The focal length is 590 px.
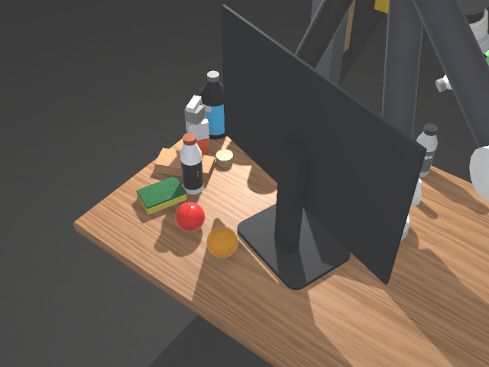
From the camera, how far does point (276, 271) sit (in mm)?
1247

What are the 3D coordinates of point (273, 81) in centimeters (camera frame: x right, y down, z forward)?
(5.4, -18.9, 109.9)

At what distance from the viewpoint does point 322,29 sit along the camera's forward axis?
1295mm

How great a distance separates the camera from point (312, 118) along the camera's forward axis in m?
1.041

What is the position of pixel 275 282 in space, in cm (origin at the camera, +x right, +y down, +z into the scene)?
(6.5, 20.6, 123.8)

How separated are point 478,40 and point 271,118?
0.502m

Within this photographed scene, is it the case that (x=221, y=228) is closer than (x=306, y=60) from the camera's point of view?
Yes

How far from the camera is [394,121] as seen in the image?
1.153m

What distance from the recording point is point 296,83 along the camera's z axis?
1041mm

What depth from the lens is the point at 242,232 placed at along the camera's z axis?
52.06 inches

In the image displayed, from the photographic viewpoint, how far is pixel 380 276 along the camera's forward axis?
106.8cm

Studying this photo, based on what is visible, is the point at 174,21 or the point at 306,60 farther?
the point at 174,21

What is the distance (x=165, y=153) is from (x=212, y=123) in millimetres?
147

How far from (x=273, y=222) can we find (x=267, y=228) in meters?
0.022

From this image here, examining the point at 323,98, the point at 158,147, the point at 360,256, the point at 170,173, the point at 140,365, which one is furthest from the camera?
the point at 158,147

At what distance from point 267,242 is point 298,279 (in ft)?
0.382

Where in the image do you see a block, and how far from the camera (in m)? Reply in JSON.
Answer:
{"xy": [193, 104], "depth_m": 1.428}

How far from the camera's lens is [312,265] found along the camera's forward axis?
49.50 inches
